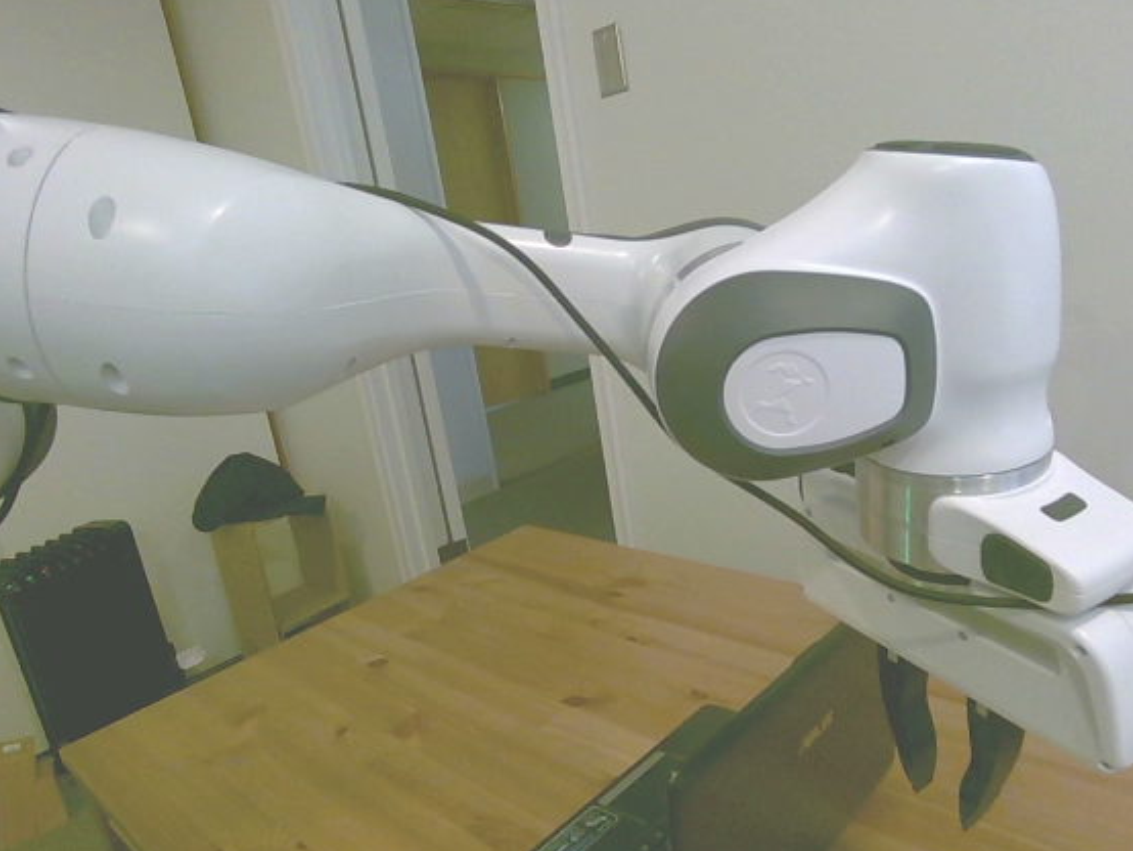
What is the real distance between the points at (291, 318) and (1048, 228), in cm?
28.9
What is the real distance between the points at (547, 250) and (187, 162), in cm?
16.1
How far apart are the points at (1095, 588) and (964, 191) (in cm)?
15.6
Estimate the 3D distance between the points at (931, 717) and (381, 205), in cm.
39.1
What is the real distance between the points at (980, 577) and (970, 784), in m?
0.144
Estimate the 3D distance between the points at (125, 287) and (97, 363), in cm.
3.1
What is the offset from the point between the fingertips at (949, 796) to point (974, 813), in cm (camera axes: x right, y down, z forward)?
0.2, -0.5, -3.0
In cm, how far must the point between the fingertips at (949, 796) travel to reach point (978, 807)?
3.5
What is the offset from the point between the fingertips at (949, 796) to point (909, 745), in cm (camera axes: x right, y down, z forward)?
-2.3, -2.8, 0.0
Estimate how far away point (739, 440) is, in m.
0.305
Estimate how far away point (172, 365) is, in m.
0.281
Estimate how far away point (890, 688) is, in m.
0.443
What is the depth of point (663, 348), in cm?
31.0
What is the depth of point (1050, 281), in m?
0.313
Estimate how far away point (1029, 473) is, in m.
0.335
